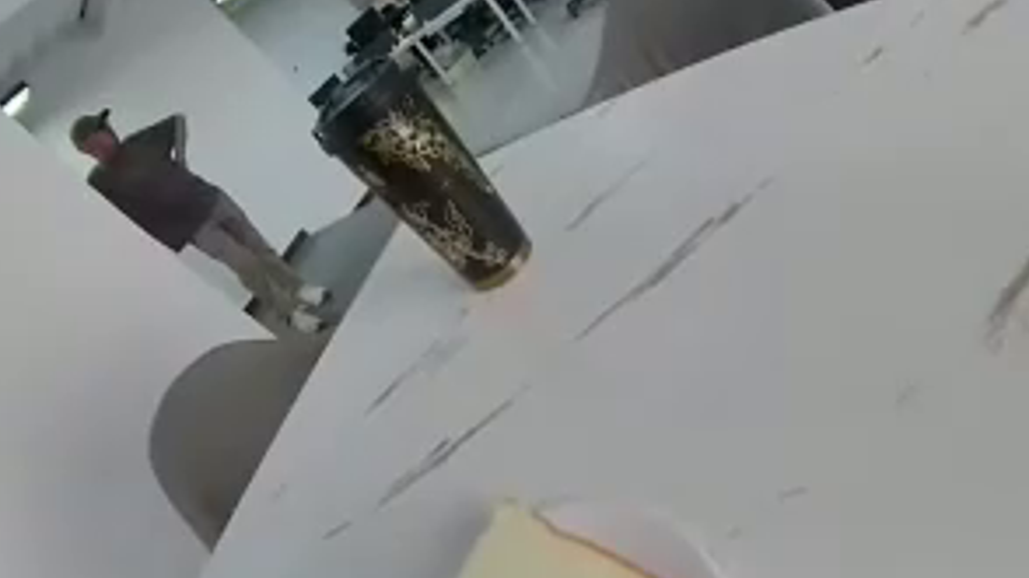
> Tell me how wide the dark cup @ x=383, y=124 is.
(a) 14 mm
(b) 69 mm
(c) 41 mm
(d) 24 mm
b
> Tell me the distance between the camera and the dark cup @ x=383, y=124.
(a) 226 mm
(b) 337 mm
b
